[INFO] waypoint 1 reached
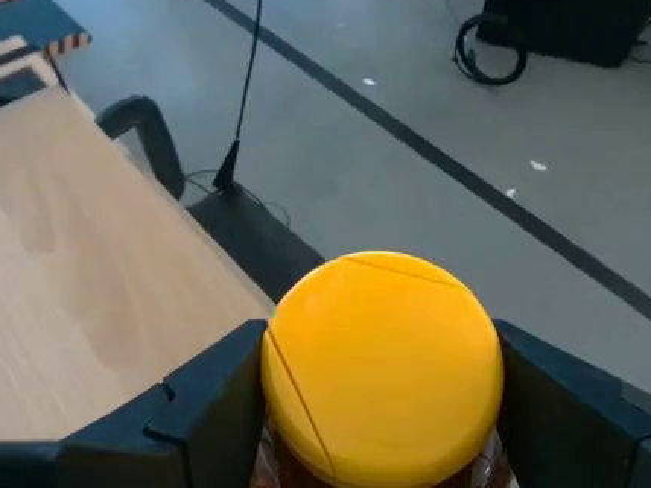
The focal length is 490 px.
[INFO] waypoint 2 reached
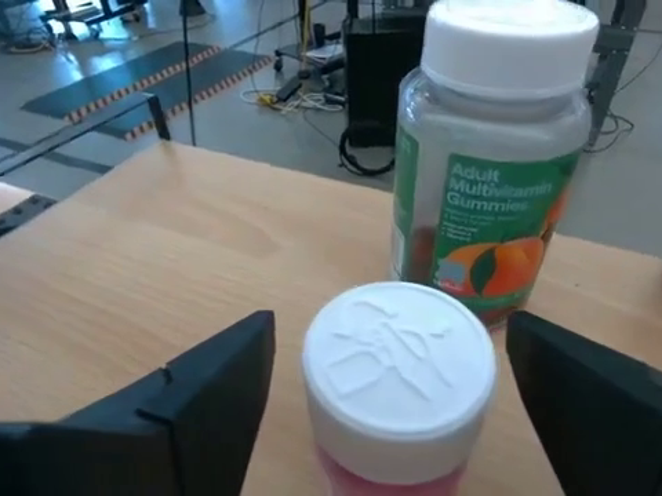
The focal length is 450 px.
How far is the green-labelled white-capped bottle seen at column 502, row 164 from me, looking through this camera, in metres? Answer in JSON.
{"estimate_m": 0.13}
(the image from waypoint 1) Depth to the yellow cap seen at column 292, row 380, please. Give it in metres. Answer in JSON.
{"estimate_m": 0.09}
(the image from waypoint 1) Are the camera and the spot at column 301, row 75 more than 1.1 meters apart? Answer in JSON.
{"estimate": true}
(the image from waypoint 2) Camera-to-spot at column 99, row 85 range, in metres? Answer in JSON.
{"estimate_m": 3.01}
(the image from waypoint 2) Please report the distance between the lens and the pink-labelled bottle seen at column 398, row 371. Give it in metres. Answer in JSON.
{"estimate_m": 0.09}
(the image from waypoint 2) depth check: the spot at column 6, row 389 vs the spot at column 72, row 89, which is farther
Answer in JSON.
{"estimate": "spot at column 72, row 89"}
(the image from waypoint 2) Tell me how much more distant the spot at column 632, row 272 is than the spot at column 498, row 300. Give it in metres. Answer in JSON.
{"estimate_m": 0.04}
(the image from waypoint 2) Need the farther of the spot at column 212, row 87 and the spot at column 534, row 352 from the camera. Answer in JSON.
{"estimate": "spot at column 212, row 87"}
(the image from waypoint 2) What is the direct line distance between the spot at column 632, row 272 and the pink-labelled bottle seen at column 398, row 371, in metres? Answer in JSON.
{"estimate_m": 0.18}
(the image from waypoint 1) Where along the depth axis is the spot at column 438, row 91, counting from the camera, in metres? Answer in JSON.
{"estimate_m": 1.88}
